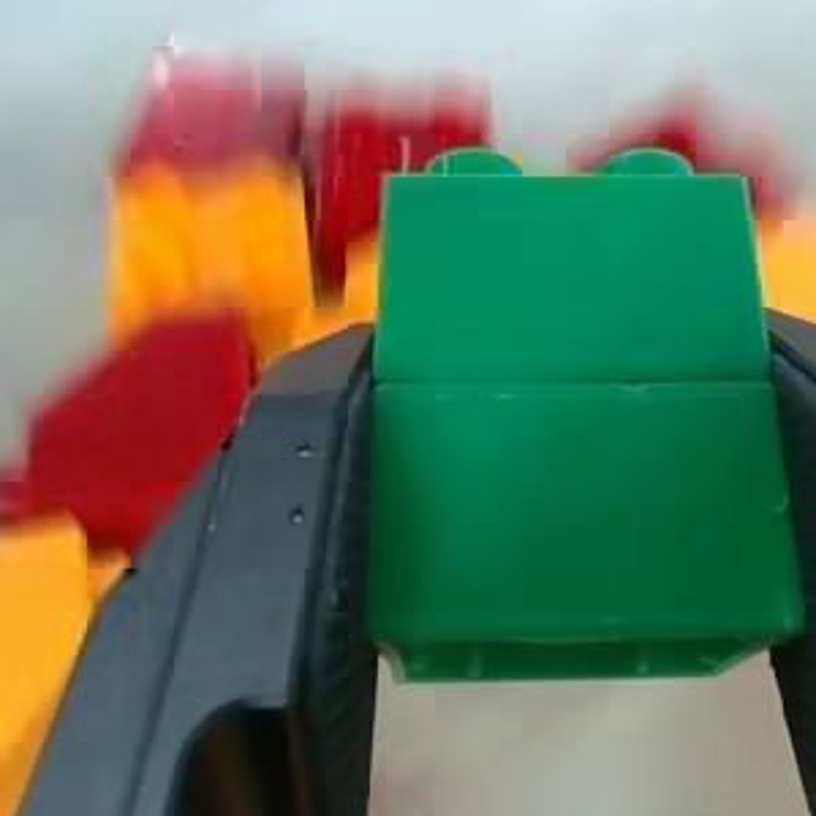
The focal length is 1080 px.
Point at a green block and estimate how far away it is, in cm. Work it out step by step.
Position in the image: (575, 412)
Opposite edges: (583, 388), (585, 677)
Span in the image = √((585 - 583)² + (677 - 388)²) = 289 px
True span ≈ 2.3 cm
Depth = focal length × true span / span in the image = 1080 × 2.3 / 289 = 8.6 cm
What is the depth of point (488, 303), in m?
0.088
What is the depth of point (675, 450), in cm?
8.2
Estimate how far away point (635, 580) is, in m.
0.078
